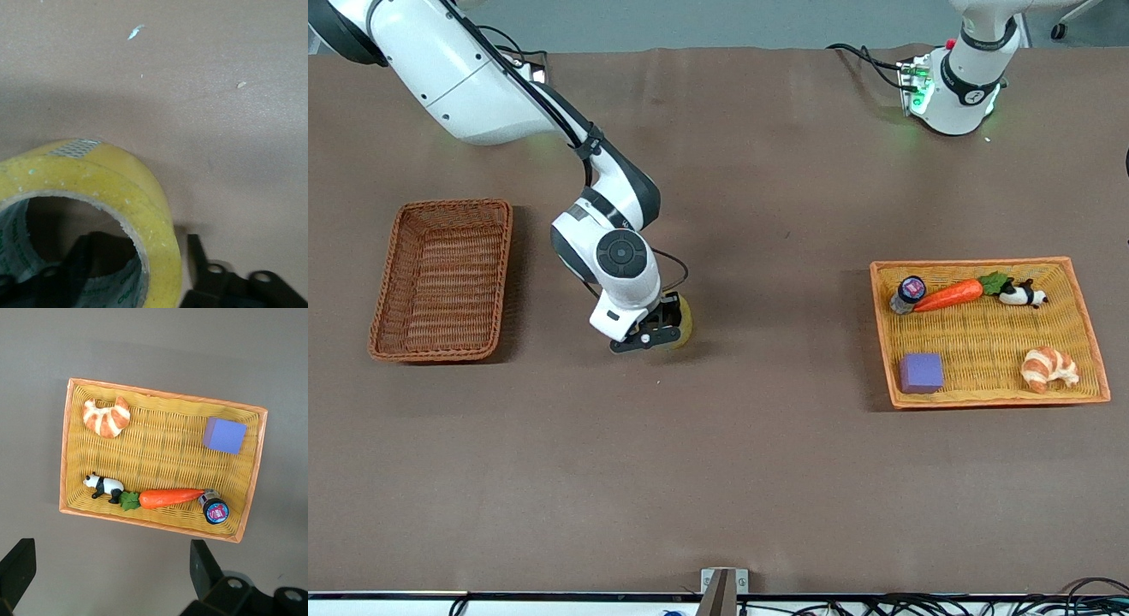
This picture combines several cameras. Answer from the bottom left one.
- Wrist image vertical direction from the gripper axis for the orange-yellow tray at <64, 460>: up
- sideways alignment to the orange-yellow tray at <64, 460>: 12.6 cm left
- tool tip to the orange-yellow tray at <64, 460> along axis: 38.7 cm
